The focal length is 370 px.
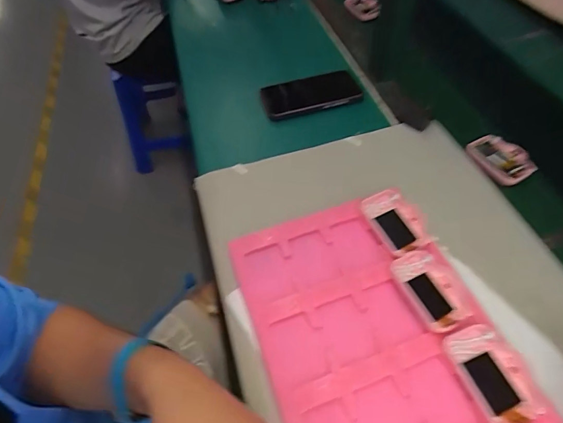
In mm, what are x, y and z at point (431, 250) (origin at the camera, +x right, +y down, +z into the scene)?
(170, 43, 418)

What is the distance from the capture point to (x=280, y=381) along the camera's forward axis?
1.188 feet

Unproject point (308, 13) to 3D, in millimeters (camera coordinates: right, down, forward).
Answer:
(54, -388, 708)

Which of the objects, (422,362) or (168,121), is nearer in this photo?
(422,362)

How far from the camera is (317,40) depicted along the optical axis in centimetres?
72.6

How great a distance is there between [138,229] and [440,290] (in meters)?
1.321

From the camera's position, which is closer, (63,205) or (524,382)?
(524,382)

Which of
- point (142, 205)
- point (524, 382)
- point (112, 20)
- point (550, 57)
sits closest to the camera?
point (524, 382)

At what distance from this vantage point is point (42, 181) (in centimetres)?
156.0

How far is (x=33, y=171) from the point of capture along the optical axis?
5.101 feet

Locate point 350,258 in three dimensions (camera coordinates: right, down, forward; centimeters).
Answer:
(8.0, 5.3, 42.8)

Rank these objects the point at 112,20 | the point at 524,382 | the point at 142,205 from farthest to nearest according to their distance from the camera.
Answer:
the point at 142,205 → the point at 112,20 → the point at 524,382

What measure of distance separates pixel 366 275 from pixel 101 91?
4.338 feet

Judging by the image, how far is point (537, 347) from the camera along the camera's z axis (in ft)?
1.246

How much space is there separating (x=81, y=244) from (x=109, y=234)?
0.132m

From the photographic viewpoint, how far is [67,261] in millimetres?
1546

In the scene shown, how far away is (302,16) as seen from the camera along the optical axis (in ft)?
2.368

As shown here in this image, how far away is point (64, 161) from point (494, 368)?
66.28 inches

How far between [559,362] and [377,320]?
0.182 meters

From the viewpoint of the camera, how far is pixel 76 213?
1.560 meters

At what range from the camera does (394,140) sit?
1.832 feet

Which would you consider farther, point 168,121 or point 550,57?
point 168,121

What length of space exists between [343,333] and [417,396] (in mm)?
86
